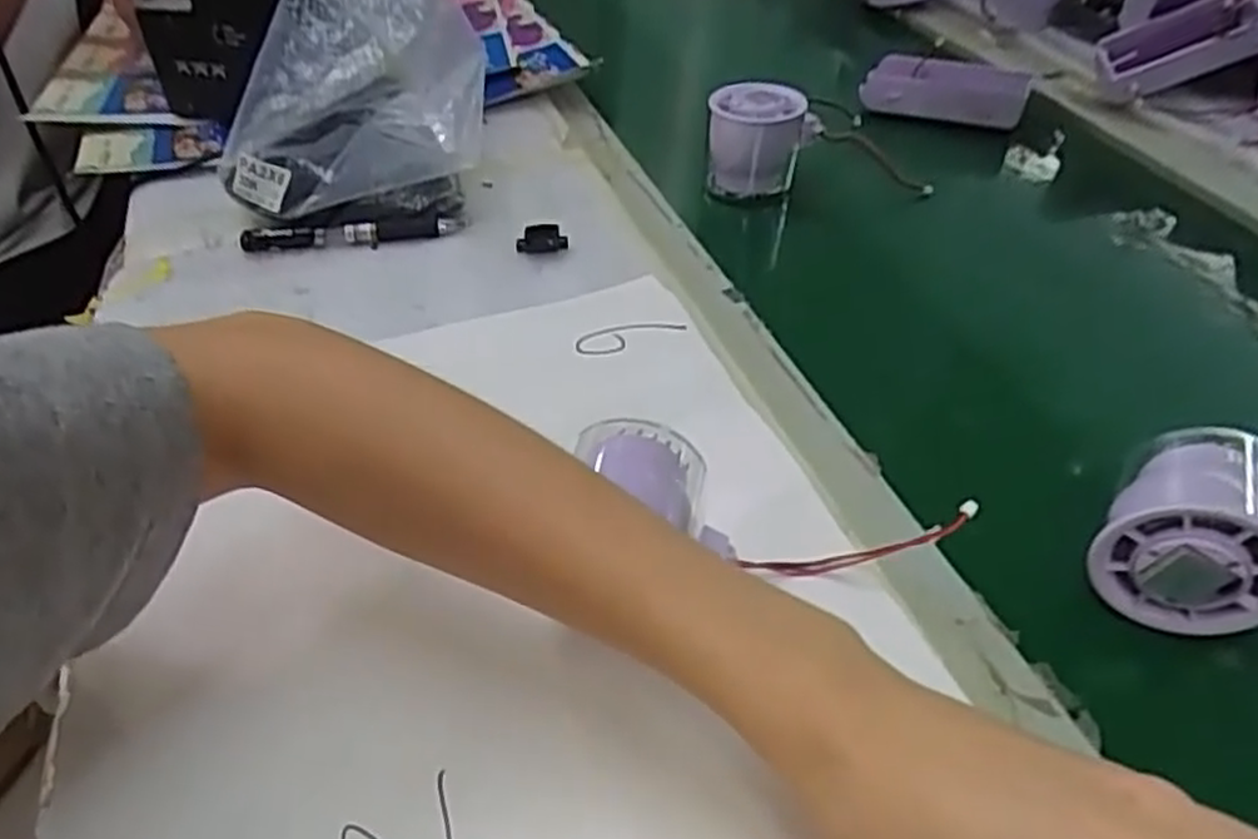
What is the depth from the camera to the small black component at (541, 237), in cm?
50.8
